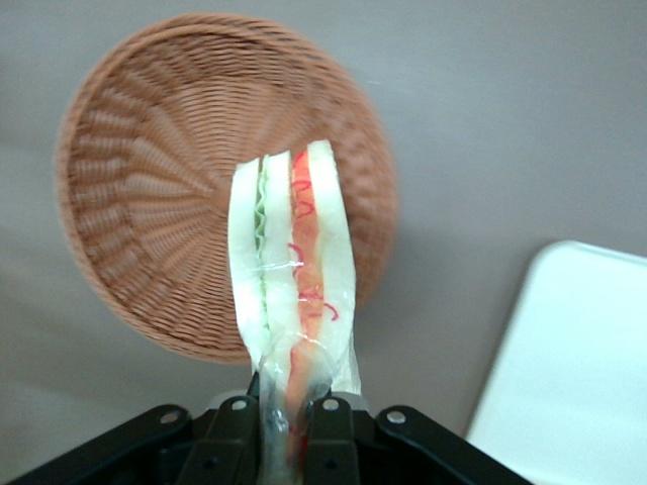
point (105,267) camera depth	0.362 meters.
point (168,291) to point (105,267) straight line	0.060 meters.
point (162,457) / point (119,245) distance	0.319 meters.
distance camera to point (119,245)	0.374 meters.
